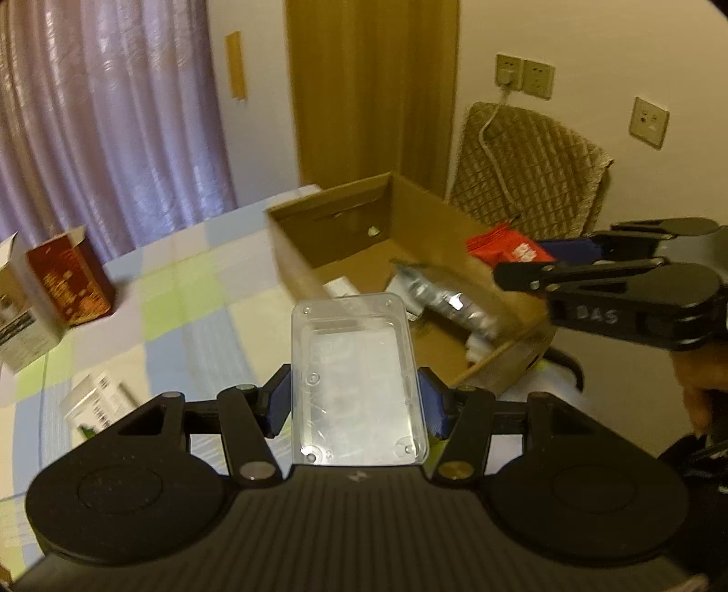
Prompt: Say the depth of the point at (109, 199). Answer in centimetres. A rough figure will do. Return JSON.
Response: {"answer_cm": 115}

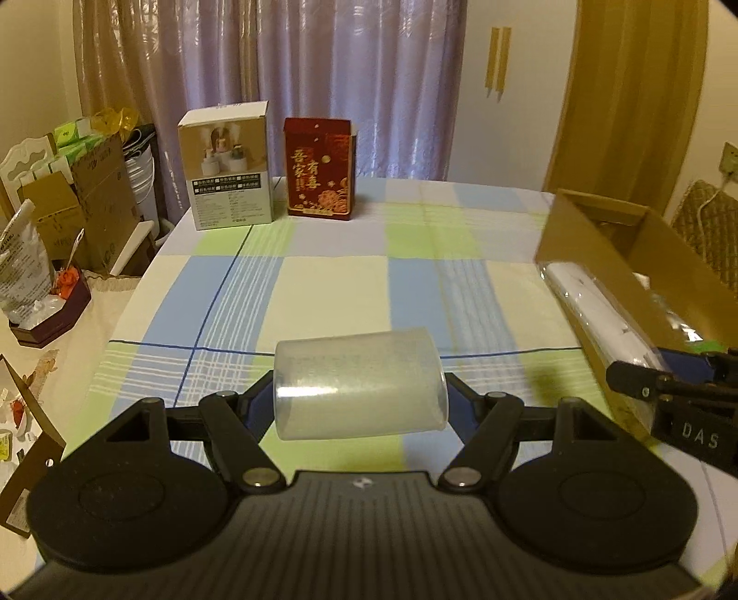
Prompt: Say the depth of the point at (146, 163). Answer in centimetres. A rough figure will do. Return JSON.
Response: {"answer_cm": 117}

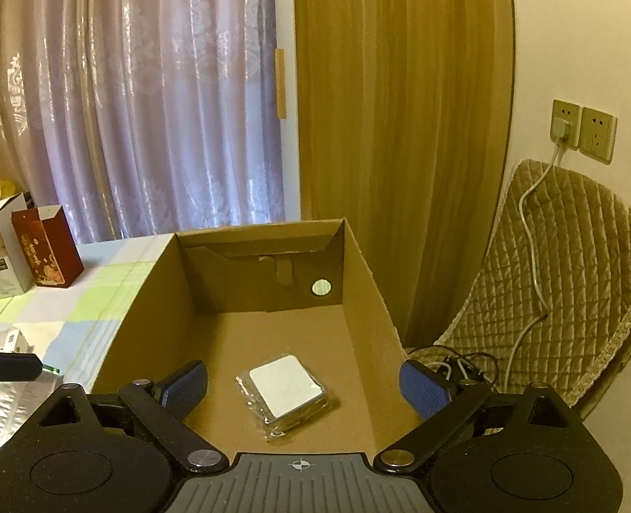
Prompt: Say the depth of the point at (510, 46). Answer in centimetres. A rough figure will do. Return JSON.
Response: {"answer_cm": 54}

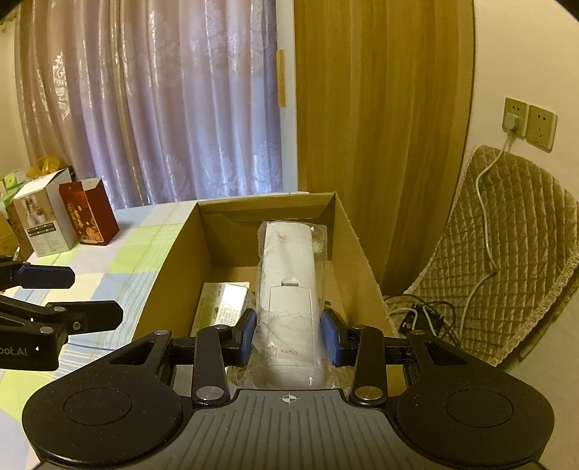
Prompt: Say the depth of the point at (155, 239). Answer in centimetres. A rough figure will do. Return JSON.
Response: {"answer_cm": 54}

